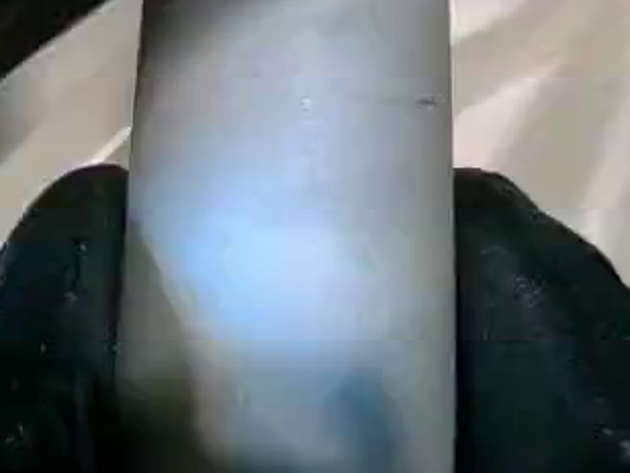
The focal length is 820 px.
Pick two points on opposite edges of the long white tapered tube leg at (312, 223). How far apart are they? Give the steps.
Physical size ≈ 3.5 cm
Endpoints: (129, 223), (451, 223)
Size in pixels = 451 − 129 = 322 px
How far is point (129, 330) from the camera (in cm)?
8.7
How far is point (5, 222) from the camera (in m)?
0.397
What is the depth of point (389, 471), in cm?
7.8
